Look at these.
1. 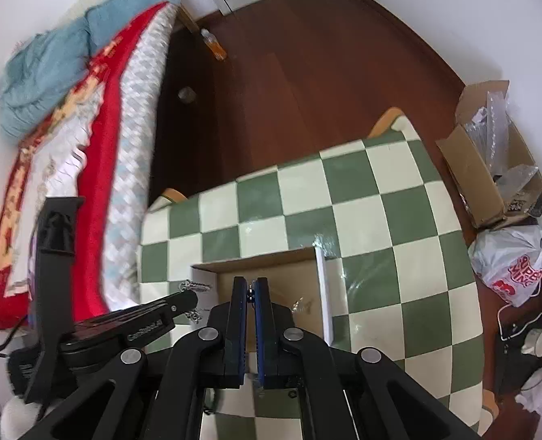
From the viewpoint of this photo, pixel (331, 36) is 108 cm away.
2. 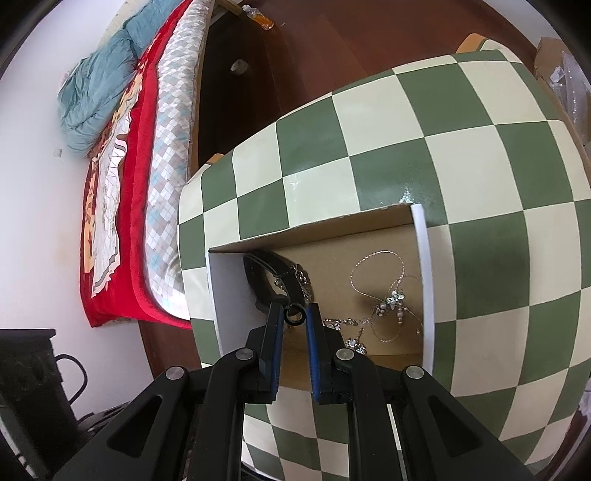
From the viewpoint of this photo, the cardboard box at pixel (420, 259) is 11 cm away.
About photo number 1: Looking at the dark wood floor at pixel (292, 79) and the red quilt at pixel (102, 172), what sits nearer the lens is the red quilt.
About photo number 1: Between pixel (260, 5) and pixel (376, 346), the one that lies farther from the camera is pixel (260, 5).
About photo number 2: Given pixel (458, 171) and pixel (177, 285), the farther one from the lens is pixel (177, 285).
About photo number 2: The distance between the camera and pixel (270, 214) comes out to 25 cm.
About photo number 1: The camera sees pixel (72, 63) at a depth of 98 cm.
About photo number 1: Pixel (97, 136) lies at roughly 59 cm from the camera.
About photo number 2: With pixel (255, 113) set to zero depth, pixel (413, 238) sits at -69 cm.
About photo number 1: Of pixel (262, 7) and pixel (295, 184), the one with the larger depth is pixel (262, 7).
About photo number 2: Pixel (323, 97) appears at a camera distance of 21 cm.
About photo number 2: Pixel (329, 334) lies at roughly 10 cm from the camera.
